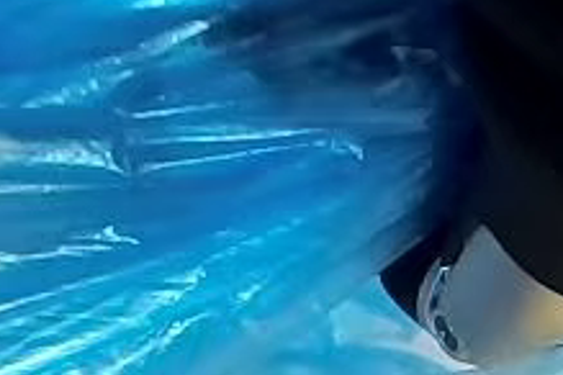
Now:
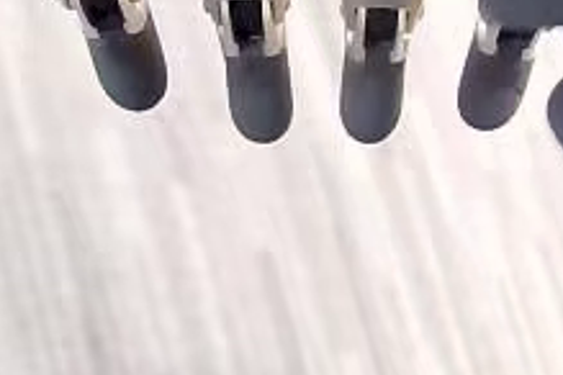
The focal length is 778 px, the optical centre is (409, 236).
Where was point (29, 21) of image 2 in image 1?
out of view
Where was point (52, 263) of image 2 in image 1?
out of view
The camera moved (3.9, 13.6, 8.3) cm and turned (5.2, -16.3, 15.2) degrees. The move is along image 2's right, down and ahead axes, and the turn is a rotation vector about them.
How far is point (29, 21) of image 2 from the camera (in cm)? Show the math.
In image 1: out of view, so can't triangulate
Estimated depth: about 61.0 cm
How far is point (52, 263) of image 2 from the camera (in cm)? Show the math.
In image 1: out of view, so can't triangulate
Estimated depth: about 56.8 cm
